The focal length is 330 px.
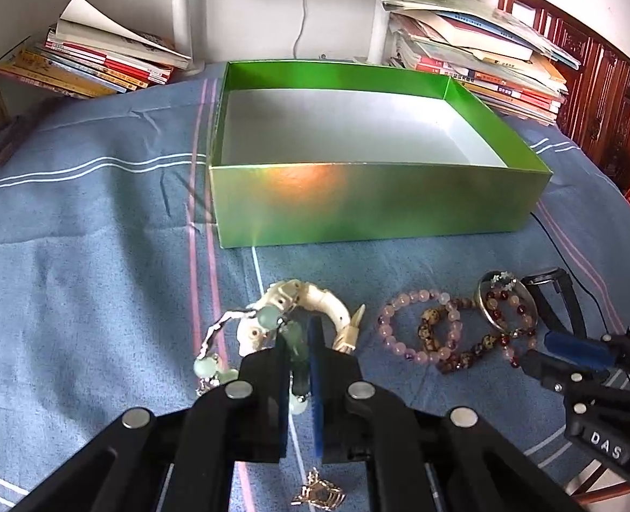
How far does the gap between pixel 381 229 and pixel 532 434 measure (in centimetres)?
19.0

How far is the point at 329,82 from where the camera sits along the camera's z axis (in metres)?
0.342

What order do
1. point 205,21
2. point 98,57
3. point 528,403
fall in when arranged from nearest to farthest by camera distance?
1. point 528,403
2. point 98,57
3. point 205,21

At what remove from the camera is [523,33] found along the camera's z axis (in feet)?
1.023

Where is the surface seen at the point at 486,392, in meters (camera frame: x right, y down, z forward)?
(0.113, 0.090, 0.183)

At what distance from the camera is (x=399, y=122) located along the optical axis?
0.385m

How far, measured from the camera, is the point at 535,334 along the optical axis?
212 mm

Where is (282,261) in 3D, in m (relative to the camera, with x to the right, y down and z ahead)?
(-0.023, 0.004, 0.236)

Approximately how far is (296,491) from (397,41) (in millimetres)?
667

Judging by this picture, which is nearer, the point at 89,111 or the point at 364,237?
the point at 364,237

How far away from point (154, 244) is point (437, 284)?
0.217 metres

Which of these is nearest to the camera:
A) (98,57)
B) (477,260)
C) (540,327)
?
(540,327)

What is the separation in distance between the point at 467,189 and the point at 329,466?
0.206 m

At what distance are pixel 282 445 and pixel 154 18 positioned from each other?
2.117 feet

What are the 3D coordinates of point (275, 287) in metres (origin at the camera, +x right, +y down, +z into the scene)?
(-0.021, 0.017, 0.177)

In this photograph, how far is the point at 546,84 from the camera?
1.329 feet

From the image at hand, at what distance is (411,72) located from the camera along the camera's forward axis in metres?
0.341

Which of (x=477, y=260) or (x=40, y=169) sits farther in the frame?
(x=40, y=169)

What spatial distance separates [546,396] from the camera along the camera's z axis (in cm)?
17.9

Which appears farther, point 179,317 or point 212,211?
point 212,211

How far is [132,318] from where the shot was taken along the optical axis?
190 mm

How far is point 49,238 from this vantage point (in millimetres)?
223

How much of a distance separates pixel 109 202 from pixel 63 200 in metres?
0.067
